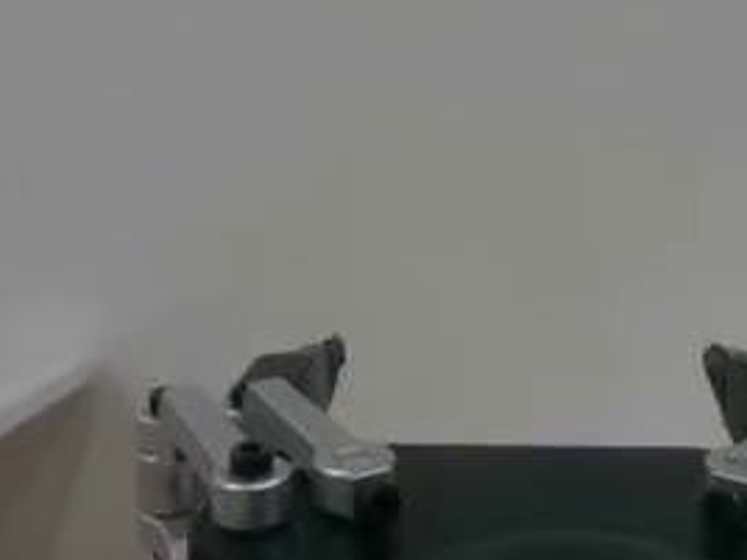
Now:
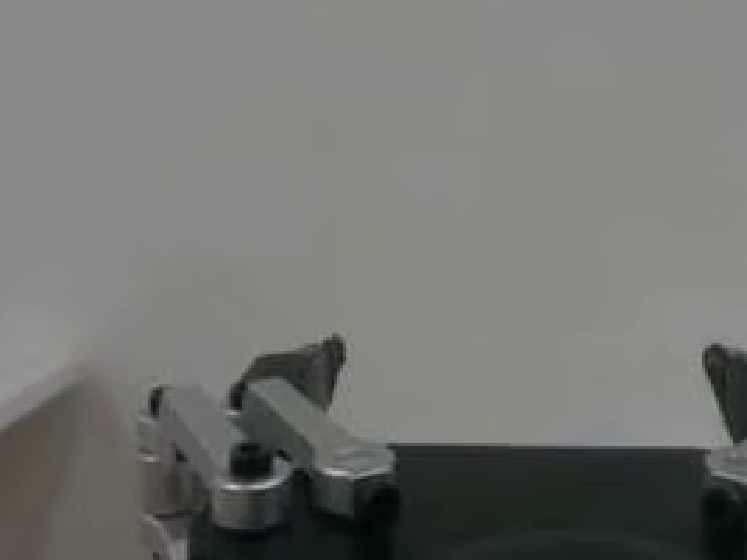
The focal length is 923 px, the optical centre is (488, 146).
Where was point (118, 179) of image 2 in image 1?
[136, 182]
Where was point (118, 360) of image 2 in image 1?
[133, 358]
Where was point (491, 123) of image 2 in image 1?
[500, 134]
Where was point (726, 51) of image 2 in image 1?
[731, 67]
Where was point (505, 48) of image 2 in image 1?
[515, 61]
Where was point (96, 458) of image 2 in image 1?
[109, 453]
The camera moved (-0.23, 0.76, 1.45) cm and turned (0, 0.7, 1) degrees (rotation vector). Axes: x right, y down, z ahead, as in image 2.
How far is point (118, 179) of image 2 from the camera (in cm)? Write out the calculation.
In image 1: (136, 182)
Lens distortion: small
With the camera's turn undone = (136, 182) rotated by (0, -0.7, -1) degrees = (124, 188)
Disparity in y = 188 − 179 = 9 px, too small to triangulate
Estimated depth ≈ 68.5 cm
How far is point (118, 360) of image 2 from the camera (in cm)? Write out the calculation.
In image 1: (133, 358)
Lens distortion: small
With the camera's turn undone = (133, 358) rotated by (0, -0.7, -1) degrees = (124, 365)
Disparity in x = 124 − 118 = 6 px, too small to triangulate
Estimated depth ≈ 69.4 cm
